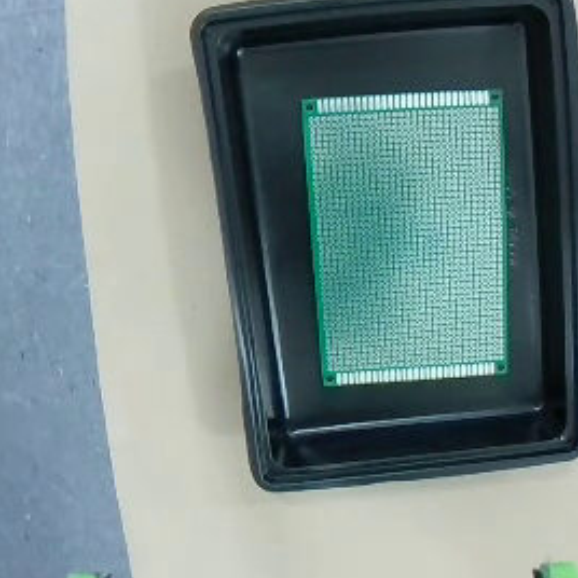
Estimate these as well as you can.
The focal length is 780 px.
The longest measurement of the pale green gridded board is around twelve centimetres.
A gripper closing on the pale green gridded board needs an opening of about eight centimetres.
